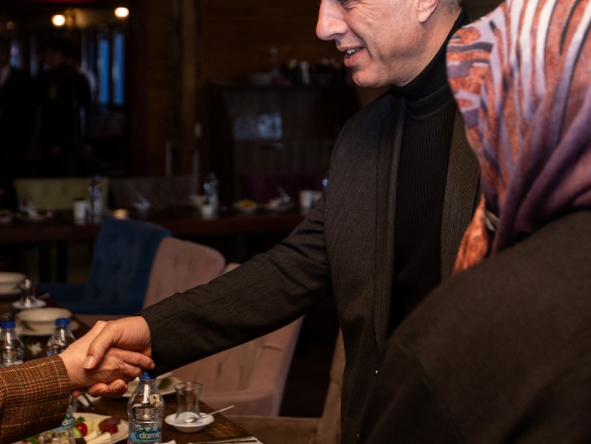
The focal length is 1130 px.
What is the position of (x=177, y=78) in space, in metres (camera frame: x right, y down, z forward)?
(-1.15, -1.40, 10.94)

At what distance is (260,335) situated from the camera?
2350mm

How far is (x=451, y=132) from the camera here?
215cm

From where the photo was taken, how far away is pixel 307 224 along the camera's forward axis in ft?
7.79

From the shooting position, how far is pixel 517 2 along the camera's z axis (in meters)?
1.20

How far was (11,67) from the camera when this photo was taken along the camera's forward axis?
31.5 ft

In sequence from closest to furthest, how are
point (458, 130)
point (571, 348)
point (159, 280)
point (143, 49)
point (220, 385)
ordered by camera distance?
point (571, 348), point (458, 130), point (220, 385), point (159, 280), point (143, 49)

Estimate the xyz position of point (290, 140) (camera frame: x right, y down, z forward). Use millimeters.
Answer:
(-53, -797, 11084)

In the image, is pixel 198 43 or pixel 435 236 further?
pixel 198 43

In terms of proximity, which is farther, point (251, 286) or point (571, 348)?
point (251, 286)

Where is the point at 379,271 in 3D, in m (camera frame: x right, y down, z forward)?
(0.15, 0.09, 2.10)

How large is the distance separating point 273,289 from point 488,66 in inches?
47.8

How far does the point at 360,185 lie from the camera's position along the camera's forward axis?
219 cm

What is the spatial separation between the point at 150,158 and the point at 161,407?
879 centimetres

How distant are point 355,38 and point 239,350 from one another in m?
1.70

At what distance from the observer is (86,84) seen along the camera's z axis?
9727mm

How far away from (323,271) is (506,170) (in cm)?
120

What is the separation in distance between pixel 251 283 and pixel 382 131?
1.40ft

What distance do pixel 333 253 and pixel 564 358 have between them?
1.14 metres

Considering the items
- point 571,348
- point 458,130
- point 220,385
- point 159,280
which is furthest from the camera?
point 159,280

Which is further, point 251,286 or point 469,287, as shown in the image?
point 251,286

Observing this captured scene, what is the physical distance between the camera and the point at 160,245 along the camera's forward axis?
4.56 metres

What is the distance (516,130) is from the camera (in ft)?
3.77
